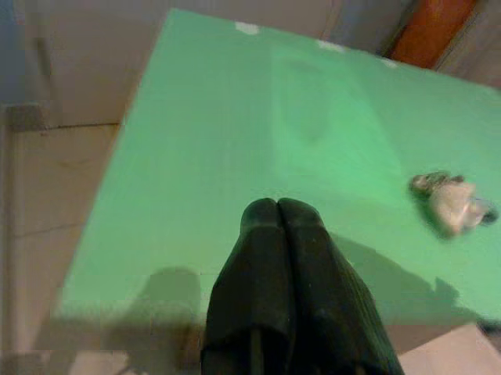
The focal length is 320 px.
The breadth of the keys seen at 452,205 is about 5.8 centimeters.
